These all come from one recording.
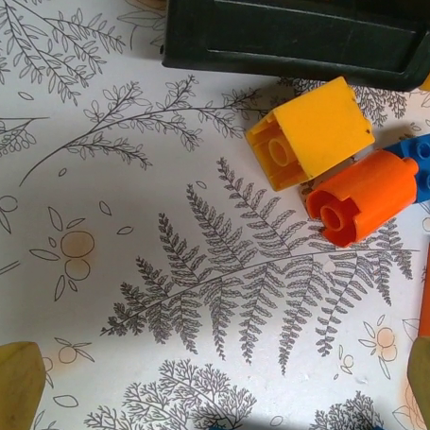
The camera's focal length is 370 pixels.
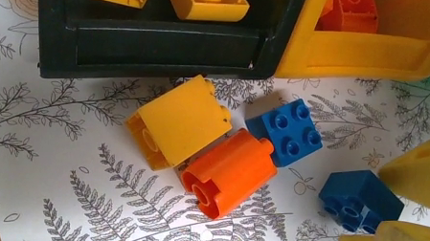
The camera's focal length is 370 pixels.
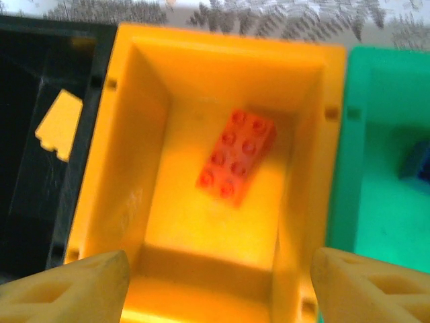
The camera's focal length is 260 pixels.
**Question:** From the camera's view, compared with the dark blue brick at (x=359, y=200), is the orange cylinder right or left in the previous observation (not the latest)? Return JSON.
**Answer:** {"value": "left"}

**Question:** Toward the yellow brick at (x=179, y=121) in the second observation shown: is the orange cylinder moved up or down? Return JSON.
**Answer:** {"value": "up"}

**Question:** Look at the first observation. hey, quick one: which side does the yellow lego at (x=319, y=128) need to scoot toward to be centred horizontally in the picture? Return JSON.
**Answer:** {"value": "left"}

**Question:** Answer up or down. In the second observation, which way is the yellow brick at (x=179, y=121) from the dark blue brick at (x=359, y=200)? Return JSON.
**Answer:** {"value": "up"}

